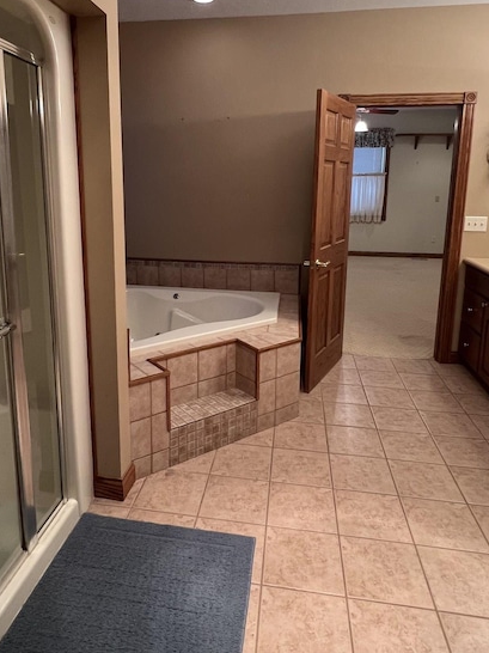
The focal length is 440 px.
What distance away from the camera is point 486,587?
1.74 m

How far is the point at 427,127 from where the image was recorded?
23.7 feet

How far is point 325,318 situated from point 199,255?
1119 millimetres

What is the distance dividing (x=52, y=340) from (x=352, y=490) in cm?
150

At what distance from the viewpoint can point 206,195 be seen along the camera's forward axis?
11.0 ft

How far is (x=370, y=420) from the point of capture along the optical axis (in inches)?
110

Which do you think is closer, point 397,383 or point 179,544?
point 179,544

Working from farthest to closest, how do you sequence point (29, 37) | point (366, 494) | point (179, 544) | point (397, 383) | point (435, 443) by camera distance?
point (397, 383) > point (435, 443) > point (366, 494) > point (179, 544) > point (29, 37)

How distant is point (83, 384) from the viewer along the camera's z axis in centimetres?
184

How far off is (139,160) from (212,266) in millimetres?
1021

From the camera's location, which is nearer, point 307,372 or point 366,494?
point 366,494

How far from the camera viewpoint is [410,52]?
294 cm

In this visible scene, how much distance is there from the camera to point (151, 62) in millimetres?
3102

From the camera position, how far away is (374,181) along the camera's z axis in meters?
7.61

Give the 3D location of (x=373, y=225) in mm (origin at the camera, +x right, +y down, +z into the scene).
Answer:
(2302, -1861, 7885)

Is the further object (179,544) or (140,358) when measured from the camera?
(140,358)

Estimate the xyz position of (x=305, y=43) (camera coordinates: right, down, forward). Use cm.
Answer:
(44, -205, 297)

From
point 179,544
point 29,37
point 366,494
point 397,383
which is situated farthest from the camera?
point 397,383

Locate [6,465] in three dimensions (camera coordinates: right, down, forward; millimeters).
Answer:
(-862, 488, 1644)

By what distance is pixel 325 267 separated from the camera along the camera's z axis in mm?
2946

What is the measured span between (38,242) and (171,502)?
1256mm

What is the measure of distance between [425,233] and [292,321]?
5.92 m

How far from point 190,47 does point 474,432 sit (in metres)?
3.18
